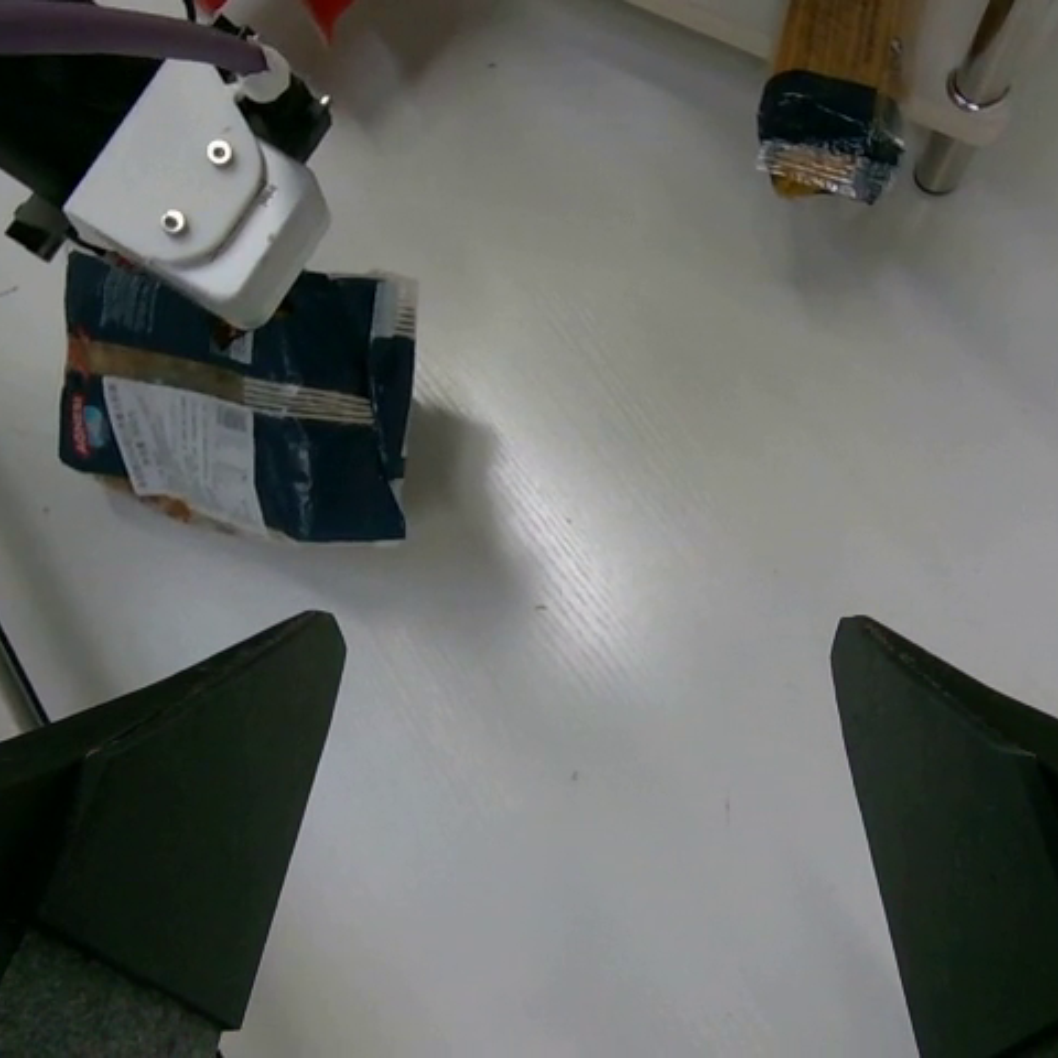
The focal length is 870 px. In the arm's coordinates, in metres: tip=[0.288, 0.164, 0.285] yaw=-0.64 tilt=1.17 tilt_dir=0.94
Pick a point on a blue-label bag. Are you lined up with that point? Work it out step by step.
Blue-label bag: pixel (247, 419)
Spot straight below the gripper: (623, 730)
Gap right in the image: about -0.151 m
Gap up in the image: about 0.118 m
Image right, in the arm's axes = (cos(yaw), sin(yaw)) = (cos(-0.64), sin(-0.64)) = (0.802, -0.597)
Image up, in the arm's axes = (-sin(yaw), cos(yaw)) = (0.597, 0.802)
Move = gap right * image right + gap up * image up = -0.151 * (0.802, -0.597) + 0.118 * (0.597, 0.802) = (-0.051, 0.185) m
Goal = tip + move = (0.288, 0.164) + (-0.051, 0.185) = (0.237, 0.349) m
Distance to move = sqrt((-0.051)^2 + 0.185^2) = 0.192 m
Lined up (within 0.02 m)? 0.192 >= 0.02, so no
